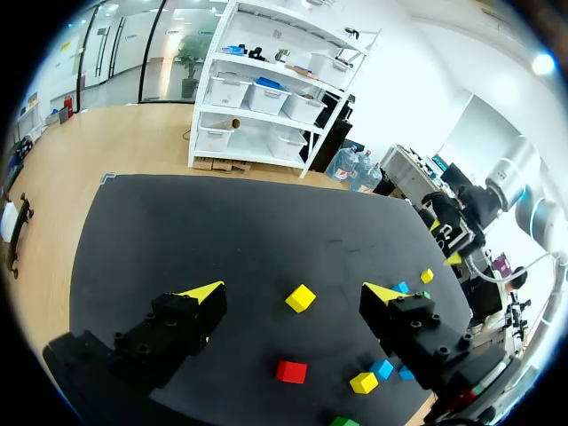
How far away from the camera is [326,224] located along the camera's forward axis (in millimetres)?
443

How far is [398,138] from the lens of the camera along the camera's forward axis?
2402mm

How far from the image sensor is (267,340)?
0.223 m

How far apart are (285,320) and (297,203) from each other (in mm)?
275

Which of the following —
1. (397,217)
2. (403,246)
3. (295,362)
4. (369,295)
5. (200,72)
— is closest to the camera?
(369,295)

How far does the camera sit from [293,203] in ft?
1.455

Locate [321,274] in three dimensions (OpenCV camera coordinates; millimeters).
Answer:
(55, 110, 341)

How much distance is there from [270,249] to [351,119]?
2278 mm

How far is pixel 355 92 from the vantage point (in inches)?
69.11

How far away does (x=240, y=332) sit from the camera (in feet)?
0.711

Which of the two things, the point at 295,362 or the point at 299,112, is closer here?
the point at 295,362

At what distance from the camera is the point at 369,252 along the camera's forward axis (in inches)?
17.31

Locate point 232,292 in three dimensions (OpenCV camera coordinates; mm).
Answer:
(-90, 113, 252)

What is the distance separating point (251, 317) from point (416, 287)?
18.09 inches

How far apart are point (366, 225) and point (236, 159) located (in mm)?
1298

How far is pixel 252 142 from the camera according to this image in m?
1.638

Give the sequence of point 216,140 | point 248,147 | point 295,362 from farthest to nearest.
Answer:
1. point 248,147
2. point 216,140
3. point 295,362

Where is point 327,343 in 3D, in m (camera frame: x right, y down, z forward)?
(0.057, 0.205, 0.250)

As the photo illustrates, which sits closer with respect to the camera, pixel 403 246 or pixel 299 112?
pixel 403 246

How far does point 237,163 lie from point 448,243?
2.339m

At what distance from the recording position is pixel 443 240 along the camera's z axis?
1230 mm

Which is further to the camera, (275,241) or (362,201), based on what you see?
(362,201)

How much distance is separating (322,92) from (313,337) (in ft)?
6.690
